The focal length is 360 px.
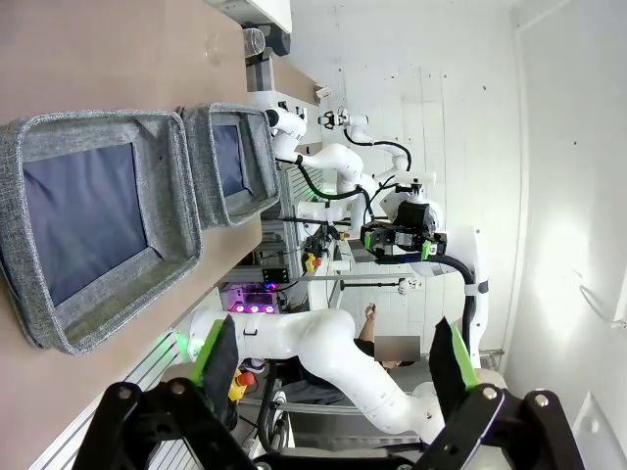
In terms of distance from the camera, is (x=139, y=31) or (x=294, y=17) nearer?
(x=139, y=31)

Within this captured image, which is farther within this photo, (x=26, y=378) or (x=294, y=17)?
(x=294, y=17)

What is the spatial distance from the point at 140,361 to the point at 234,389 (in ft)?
1.148

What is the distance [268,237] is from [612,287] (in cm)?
226.8

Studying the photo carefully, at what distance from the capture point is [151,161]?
47.3cm

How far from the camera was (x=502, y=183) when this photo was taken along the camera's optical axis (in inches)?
122.91

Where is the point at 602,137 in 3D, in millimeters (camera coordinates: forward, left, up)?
(1729, -1871, 675)

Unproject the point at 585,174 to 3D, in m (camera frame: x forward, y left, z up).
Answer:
(2.026, -1.926, 0.472)

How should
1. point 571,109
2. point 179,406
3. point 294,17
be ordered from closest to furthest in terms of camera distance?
point 179,406 < point 571,109 < point 294,17

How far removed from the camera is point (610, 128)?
162.5 centimetres

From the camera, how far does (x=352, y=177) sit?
1503 millimetres

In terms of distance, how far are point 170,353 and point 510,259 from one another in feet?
11.496

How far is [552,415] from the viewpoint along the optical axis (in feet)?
0.252

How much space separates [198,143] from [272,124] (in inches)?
29.05

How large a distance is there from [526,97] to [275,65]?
97.80 inches

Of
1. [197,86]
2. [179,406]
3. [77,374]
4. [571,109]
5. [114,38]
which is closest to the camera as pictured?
[179,406]

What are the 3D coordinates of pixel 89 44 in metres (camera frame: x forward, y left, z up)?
(0.340, 0.293, 0.252)

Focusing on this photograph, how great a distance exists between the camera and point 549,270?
272.5 centimetres

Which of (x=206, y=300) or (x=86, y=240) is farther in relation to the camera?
(x=206, y=300)

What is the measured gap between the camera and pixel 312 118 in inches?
90.25

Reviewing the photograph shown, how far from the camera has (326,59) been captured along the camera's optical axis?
3029 mm

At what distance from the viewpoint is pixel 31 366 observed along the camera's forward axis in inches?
10.54

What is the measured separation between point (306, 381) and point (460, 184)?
2.271 m
